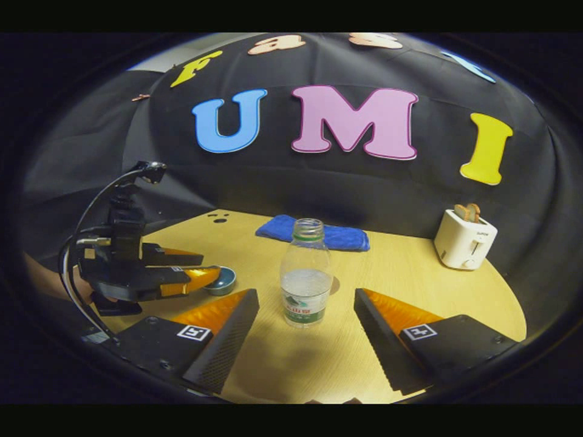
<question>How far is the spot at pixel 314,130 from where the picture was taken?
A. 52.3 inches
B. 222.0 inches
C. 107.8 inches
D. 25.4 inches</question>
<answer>D. 25.4 inches</answer>
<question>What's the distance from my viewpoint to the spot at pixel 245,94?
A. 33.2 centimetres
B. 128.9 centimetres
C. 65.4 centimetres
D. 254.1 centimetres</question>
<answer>C. 65.4 centimetres</answer>
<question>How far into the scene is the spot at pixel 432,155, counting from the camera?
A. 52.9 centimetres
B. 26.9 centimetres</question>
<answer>A. 52.9 centimetres</answer>
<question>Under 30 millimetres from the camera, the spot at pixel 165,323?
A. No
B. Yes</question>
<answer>A. No</answer>
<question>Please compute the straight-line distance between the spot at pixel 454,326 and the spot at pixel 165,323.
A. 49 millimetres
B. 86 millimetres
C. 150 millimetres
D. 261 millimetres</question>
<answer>C. 150 millimetres</answer>
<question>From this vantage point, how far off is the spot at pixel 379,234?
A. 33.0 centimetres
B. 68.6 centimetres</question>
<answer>B. 68.6 centimetres</answer>
